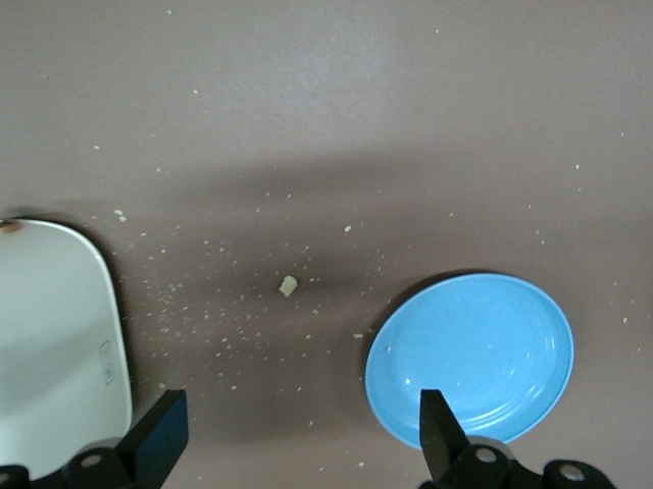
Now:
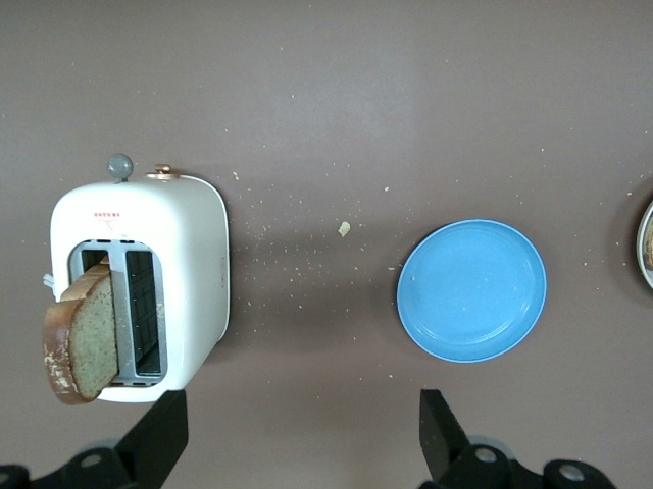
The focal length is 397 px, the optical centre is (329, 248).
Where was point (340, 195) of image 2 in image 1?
[279, 238]
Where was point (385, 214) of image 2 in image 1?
[347, 263]
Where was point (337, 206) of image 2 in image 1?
[276, 254]
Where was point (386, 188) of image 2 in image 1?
[347, 228]
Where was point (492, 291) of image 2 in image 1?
[497, 360]
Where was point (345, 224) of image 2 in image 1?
[289, 279]
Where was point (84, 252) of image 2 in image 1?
out of view
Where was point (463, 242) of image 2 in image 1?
[459, 300]
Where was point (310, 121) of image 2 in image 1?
[227, 131]
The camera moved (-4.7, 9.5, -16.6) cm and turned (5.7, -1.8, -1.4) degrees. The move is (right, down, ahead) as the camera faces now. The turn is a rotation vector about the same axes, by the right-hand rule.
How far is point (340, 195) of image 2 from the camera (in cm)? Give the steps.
Same point in image 1: (279, 238)
Lens distortion: small
With the camera's turn undone = (279, 238) rotated by (-5.7, 1.8, 1.4) degrees = (291, 276)
Shift in y = 276 - 195 = 81 px
Pixels from centre = 276 - 248 = 28 px
Depth = (focal length × move down - pixels from centre × move ahead) / shift = (397 × 9.5 - 28 × (-16.6)) / 81 = (3771.5 - (-464.8)) / 81 = 4236.3 / 81 = 52.3 cm
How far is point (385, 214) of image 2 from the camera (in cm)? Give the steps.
Same point in image 1: (347, 263)
Lens distortion: small
With the camera's turn undone = (347, 263) rotated by (-5.7, 1.8, 1.4) degrees = (359, 303)
Shift in y = 303 - 214 = 89 px
Pixels from centre = 303 - 248 = 55 px
Depth = (focal length × move down - pixels from centre × move ahead) / shift = (397 × 9.5 - 55 × (-16.6)) / 89 = (3771.5 - (-913)) / 89 = 4684.5 / 89 = 52.6 cm
